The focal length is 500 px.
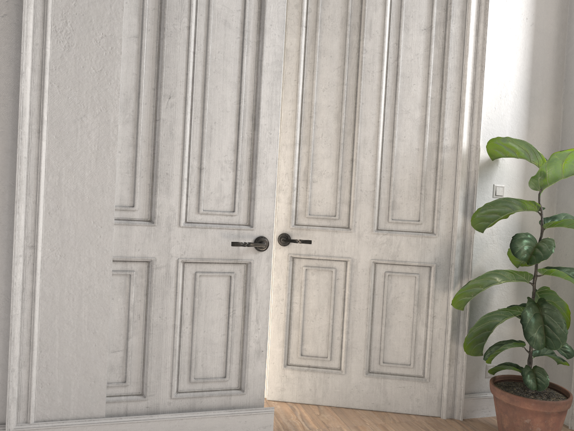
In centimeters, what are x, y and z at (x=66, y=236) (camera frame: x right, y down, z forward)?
(-101, 8, 228)

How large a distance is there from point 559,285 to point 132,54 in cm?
275

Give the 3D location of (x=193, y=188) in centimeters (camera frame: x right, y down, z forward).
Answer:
(-47, -16, 248)

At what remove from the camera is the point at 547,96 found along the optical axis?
3.03 metres

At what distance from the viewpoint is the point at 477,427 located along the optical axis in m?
2.81

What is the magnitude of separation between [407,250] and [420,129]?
71 centimetres

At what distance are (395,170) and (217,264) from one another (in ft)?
3.92

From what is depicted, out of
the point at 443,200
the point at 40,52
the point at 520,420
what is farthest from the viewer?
the point at 443,200

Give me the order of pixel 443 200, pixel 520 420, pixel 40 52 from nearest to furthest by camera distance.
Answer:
pixel 40 52
pixel 520 420
pixel 443 200

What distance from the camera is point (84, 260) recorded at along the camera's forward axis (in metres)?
2.31

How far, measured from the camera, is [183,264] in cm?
248

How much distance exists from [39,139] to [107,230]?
50 cm

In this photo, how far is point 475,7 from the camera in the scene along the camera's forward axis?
2855 millimetres

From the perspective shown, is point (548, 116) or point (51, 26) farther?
point (548, 116)

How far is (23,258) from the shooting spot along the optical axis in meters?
2.22

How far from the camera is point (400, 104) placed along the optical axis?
2.93 metres

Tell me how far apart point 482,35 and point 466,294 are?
147 cm

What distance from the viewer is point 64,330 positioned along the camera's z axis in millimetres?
2299

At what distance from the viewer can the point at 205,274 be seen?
2.51m

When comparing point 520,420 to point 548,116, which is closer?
point 520,420

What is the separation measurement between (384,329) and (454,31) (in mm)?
1784

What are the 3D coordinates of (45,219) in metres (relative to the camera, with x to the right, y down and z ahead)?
(-1.10, 0.00, 2.26)

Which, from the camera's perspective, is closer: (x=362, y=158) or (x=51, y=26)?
(x=51, y=26)
